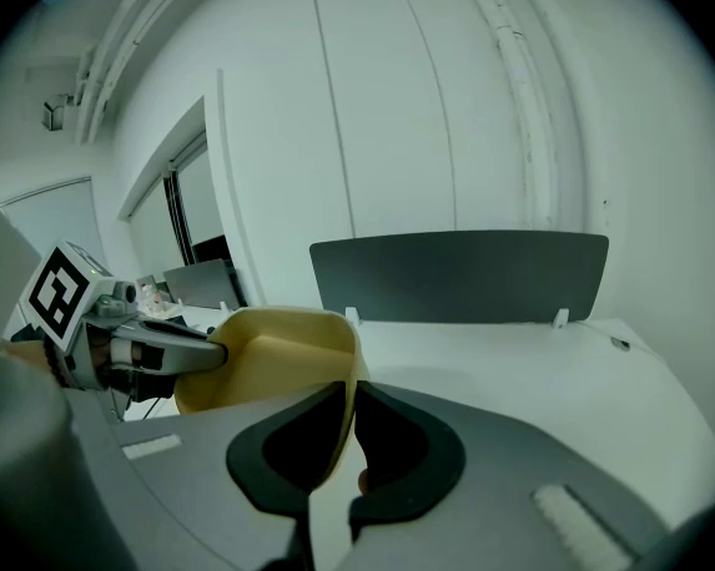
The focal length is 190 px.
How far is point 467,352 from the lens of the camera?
0.38 m

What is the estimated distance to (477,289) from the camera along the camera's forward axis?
41.7cm

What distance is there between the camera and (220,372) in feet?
0.49

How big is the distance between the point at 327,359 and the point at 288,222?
592mm

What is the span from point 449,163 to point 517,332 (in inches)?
18.72

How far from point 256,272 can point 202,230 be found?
0.70 m

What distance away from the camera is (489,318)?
17.21 inches

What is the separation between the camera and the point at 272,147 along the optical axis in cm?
53.1

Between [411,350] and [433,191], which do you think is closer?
[411,350]

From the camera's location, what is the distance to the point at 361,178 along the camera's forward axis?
20.09 inches

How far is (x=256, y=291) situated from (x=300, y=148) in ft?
1.91

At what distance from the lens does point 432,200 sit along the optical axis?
482 millimetres

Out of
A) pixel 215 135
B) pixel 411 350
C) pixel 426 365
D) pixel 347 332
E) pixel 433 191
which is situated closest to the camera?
pixel 347 332

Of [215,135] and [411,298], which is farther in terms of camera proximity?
[215,135]

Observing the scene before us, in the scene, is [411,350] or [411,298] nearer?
[411,350]

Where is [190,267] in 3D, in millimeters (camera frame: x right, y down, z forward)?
(-832, -97, 749)

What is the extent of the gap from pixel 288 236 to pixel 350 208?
9.78 inches

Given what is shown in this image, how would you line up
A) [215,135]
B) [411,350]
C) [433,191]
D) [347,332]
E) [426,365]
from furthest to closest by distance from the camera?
[215,135] > [433,191] > [411,350] > [426,365] > [347,332]

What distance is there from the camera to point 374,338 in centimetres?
48.3

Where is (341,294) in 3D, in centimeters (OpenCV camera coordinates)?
(-4.6, 2.7, 53.6)

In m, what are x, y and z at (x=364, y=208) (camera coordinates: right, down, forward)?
(0.023, -0.229, 0.542)

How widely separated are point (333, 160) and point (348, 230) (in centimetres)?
21.9

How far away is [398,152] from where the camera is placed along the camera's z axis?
0.46 meters
